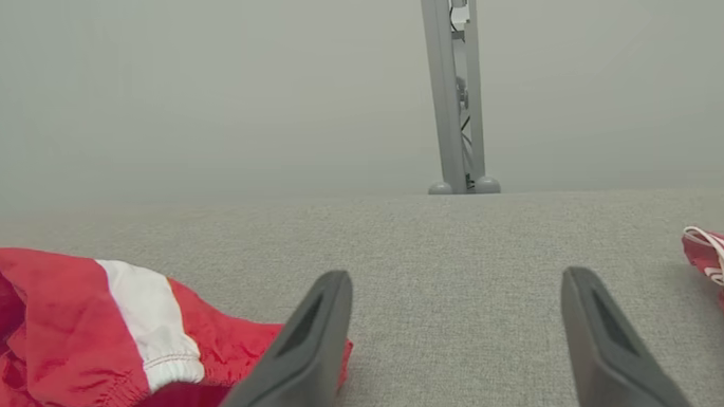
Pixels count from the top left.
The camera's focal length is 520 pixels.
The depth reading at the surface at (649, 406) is sixty-seven millimetres.
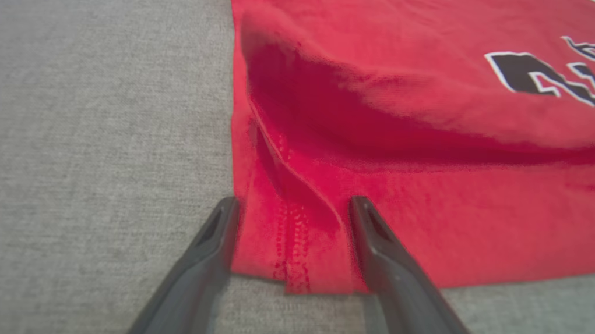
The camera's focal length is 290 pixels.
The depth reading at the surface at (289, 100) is ninety-seven millimetres.
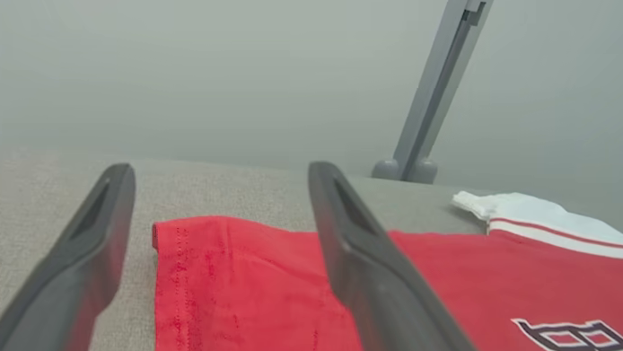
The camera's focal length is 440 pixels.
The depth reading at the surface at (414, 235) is three hundred forty-one millimetres.
